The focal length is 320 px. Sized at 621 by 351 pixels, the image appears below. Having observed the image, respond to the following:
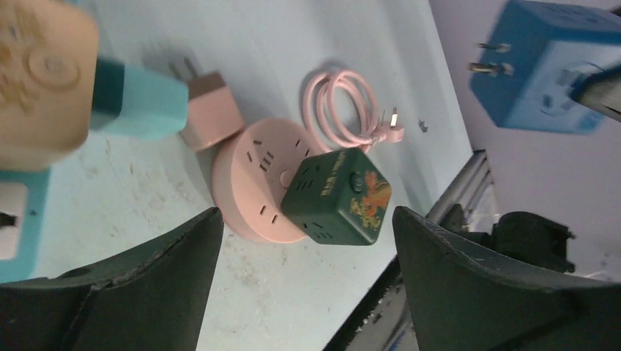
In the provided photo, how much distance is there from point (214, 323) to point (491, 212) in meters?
0.625

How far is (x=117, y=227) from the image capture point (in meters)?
0.191

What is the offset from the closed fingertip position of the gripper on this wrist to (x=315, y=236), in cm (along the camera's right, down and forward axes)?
(0.5, 3.0, 9.8)

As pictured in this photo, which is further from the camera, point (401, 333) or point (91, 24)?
point (401, 333)

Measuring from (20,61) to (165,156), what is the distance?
11.8cm

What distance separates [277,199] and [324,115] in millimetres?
131

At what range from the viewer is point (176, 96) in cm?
15.9

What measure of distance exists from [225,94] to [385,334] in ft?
1.026

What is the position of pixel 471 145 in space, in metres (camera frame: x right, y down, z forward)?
(0.350, -0.069, 0.692)

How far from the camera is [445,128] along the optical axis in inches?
21.81

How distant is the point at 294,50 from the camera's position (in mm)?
315

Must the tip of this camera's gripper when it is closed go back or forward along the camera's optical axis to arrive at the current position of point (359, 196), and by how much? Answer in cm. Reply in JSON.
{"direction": "forward", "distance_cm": 7.0}

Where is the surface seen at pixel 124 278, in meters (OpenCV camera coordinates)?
(-0.043, 0.023, 0.071)

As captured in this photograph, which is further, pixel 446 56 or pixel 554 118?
pixel 446 56

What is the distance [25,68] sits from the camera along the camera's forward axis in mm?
101

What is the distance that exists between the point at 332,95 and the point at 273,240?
171 mm

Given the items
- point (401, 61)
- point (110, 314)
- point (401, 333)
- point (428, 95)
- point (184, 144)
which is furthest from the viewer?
point (428, 95)

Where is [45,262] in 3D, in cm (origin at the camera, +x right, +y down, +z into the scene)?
(-14.2, 4.6, 16.6)

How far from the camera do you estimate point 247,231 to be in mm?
234

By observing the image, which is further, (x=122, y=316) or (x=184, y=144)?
(x=184, y=144)

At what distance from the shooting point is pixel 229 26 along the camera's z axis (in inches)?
10.42

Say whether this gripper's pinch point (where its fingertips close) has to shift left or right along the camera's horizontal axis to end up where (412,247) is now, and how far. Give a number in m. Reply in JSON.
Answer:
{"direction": "right", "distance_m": 0.041}

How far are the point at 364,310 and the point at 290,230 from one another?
0.542ft

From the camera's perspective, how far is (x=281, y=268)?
0.273 metres

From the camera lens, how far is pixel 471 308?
3.05 inches

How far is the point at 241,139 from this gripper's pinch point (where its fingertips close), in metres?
0.102

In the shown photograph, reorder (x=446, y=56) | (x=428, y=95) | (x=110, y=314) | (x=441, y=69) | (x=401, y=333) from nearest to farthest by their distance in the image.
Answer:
(x=110, y=314)
(x=401, y=333)
(x=428, y=95)
(x=441, y=69)
(x=446, y=56)
